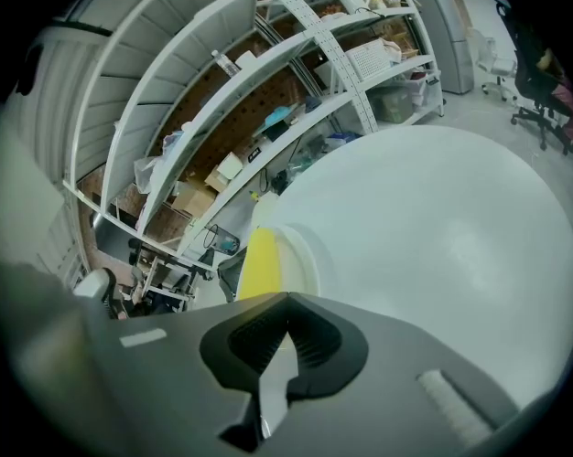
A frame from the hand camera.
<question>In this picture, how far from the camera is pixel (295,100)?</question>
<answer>That's 973 millimeters.</answer>
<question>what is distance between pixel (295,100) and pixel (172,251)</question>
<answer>About 1819 millimeters apart.</answer>
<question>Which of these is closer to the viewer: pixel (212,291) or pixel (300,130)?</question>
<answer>Looks like pixel (300,130).</answer>
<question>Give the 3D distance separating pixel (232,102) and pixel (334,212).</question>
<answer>Close to 1313 millimeters.</answer>
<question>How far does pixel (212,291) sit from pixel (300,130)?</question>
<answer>1826 millimeters</answer>
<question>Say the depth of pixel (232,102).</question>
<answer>Depth: 855 millimeters.</answer>
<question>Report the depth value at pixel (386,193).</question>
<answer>Roughly 146 millimeters.</answer>
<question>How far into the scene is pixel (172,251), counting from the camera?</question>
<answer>The camera is 1111 millimeters from pixel (172,251).</answer>
